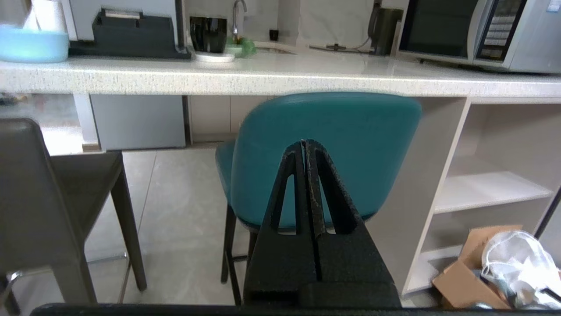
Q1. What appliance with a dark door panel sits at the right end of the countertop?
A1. A microwave

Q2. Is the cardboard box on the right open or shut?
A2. Open

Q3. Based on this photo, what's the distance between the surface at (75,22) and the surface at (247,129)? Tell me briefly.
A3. Just about 199.0 centimeters.

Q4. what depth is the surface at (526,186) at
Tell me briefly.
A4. 107.0 centimeters, roughly.

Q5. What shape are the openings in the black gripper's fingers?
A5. Roughly triangular

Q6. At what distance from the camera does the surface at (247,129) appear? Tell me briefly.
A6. 48.9 centimeters.

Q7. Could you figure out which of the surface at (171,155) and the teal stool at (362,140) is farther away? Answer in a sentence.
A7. The surface at (171,155) is more distant.

